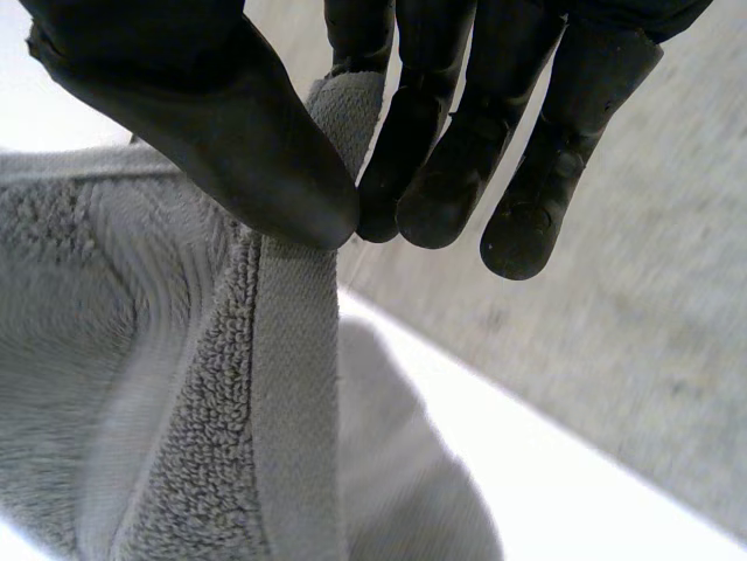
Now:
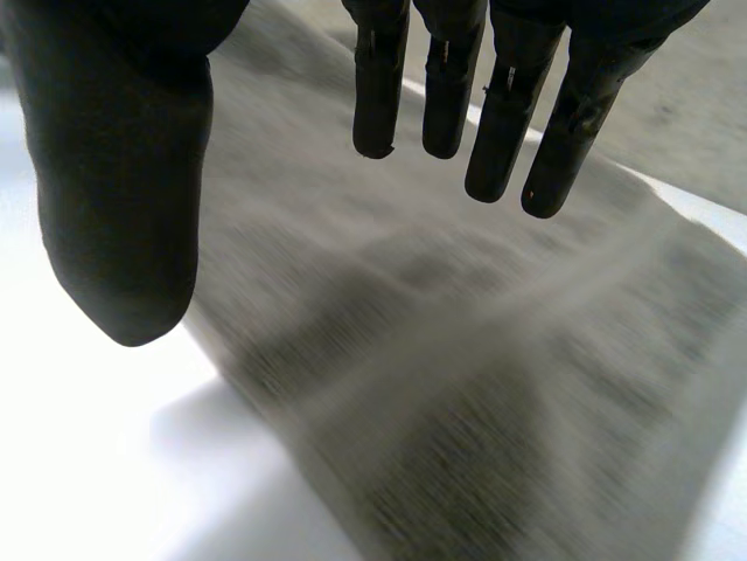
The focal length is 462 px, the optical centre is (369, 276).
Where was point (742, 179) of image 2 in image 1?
[565, 395]
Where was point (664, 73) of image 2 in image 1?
[496, 280]
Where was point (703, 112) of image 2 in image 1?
[529, 323]
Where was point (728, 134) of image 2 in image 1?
[551, 349]
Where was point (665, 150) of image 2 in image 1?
[498, 353]
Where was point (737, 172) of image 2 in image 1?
[559, 387]
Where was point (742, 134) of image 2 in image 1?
[562, 351]
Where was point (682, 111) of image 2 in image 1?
[511, 319]
